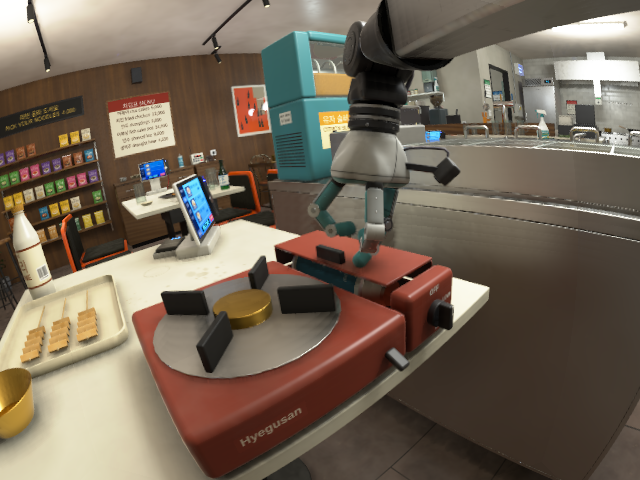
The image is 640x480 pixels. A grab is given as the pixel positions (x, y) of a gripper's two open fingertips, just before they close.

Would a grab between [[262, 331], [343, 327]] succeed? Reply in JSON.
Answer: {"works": false, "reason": "misses"}

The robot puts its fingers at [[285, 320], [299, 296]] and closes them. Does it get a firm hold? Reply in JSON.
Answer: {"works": true}

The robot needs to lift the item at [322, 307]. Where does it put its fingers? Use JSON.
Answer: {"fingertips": [[272, 309], [345, 303]]}

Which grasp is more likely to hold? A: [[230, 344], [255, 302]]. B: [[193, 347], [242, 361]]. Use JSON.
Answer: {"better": "B", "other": "finger_hits_object"}

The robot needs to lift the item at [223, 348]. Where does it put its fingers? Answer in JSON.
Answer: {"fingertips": [[195, 350], [243, 349]]}

